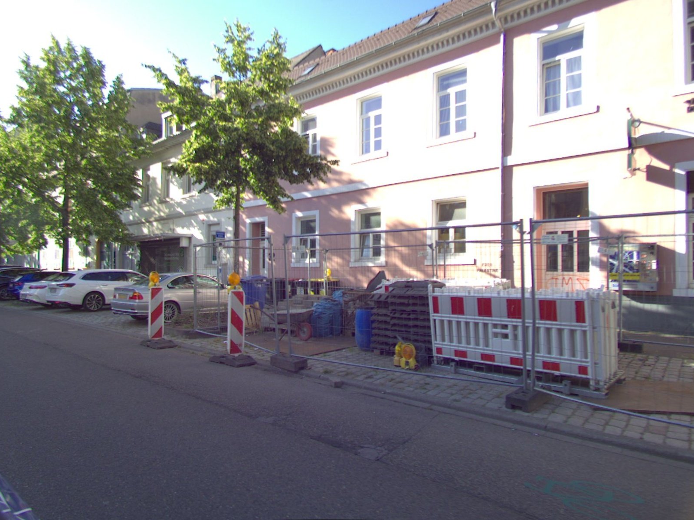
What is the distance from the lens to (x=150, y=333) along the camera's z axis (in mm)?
10255

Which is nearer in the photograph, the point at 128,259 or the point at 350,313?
the point at 350,313

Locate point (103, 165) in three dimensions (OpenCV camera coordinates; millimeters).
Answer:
(-13299, -5006, 23116)

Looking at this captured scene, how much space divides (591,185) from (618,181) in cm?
54

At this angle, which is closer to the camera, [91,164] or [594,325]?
[594,325]

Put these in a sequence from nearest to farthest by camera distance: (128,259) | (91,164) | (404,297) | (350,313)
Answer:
(404,297)
(350,313)
(91,164)
(128,259)

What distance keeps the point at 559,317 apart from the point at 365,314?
3.36 metres

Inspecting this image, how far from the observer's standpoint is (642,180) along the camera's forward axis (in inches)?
392

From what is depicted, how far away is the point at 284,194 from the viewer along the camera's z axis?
1183cm

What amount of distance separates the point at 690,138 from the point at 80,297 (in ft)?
58.0

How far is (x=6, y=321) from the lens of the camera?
41.8ft

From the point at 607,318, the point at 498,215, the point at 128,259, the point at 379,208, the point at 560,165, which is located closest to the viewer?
the point at 607,318

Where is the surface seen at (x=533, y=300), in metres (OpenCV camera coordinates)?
(2.28, 0.49, 5.41)

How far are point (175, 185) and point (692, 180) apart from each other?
21.4m

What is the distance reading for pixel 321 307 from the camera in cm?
922

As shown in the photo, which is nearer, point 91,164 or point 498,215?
point 498,215

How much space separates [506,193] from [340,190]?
5.84 metres

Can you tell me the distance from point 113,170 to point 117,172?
26cm

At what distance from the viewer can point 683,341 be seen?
8654 mm

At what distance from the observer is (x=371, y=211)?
14797mm

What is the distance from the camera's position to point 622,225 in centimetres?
1016

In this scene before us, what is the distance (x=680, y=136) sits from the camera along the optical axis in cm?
949

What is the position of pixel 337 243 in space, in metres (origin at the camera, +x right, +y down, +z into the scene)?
(-0.35, -0.58, 15.50)
